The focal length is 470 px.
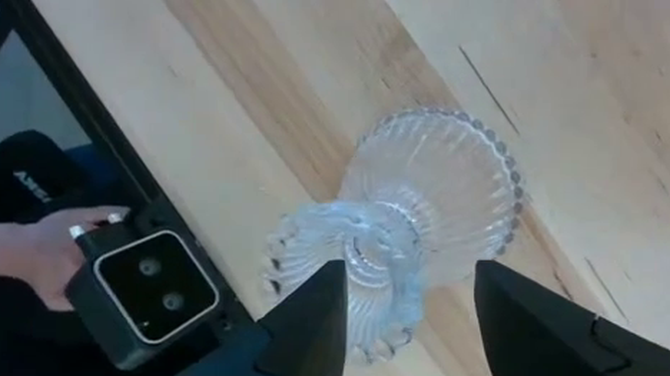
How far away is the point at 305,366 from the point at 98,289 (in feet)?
0.515

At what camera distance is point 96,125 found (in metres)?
0.249

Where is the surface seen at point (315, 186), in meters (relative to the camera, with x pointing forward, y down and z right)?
(0.201, 0.000, -0.008)

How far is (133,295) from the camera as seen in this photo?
7.72 inches

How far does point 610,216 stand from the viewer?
0.152 metres

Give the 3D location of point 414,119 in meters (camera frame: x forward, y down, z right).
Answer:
(0.176, -0.026, 0.030)

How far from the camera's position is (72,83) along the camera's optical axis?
0.251m

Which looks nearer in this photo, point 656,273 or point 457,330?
point 656,273

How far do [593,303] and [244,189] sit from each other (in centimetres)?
15.3

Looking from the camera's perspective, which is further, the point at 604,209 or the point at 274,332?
the point at 604,209

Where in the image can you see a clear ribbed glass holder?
(414, 216)

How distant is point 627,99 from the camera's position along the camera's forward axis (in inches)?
5.64

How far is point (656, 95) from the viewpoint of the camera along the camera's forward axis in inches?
5.49

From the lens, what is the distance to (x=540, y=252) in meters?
0.165

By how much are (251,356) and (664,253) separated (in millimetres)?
149

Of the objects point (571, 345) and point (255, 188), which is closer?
point (571, 345)

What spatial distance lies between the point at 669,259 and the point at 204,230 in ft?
0.646

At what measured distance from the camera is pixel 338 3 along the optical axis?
0.180 meters
